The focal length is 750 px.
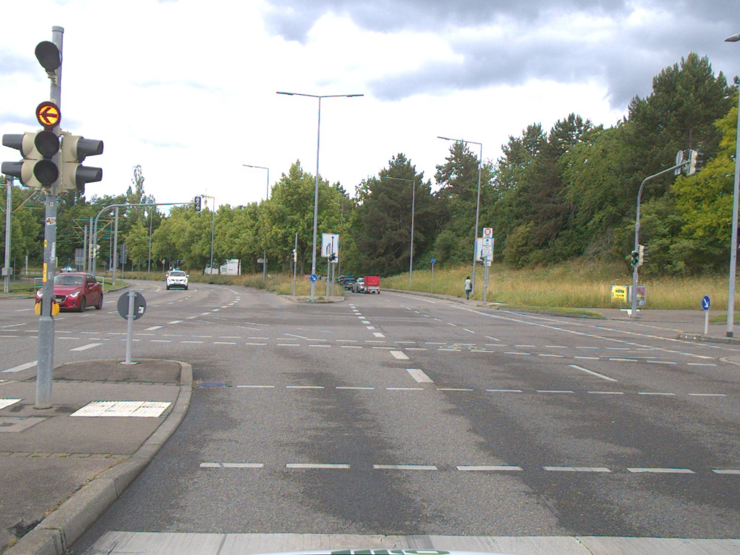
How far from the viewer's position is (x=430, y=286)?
72310 millimetres

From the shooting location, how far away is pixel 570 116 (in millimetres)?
71134

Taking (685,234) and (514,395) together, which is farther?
(685,234)

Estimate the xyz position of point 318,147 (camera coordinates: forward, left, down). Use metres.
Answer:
(42.49, 2.95, -7.08)

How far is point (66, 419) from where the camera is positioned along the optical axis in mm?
7439

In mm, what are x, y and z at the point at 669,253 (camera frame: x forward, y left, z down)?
(49915, -19767, -1525)

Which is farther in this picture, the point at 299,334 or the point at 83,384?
the point at 299,334

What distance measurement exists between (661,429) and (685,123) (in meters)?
50.0

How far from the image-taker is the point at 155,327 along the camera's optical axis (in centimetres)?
2052

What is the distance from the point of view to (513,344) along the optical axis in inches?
694

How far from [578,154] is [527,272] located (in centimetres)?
1152

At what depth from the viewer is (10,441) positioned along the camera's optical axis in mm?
6429

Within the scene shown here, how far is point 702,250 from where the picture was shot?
49988mm

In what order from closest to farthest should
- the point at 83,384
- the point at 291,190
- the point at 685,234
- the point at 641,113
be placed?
the point at 83,384
the point at 685,234
the point at 641,113
the point at 291,190

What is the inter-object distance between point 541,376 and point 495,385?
1414 mm

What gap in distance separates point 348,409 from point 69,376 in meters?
4.22

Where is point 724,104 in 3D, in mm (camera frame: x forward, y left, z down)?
(52869, -24799, -11531)

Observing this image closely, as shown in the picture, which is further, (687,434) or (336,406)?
(336,406)

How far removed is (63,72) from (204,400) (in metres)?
3.91

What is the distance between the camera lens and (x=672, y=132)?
5815cm

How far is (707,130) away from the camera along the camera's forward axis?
52.4 meters

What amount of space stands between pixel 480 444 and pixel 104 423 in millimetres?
3675

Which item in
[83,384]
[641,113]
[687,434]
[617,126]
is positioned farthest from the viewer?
[617,126]
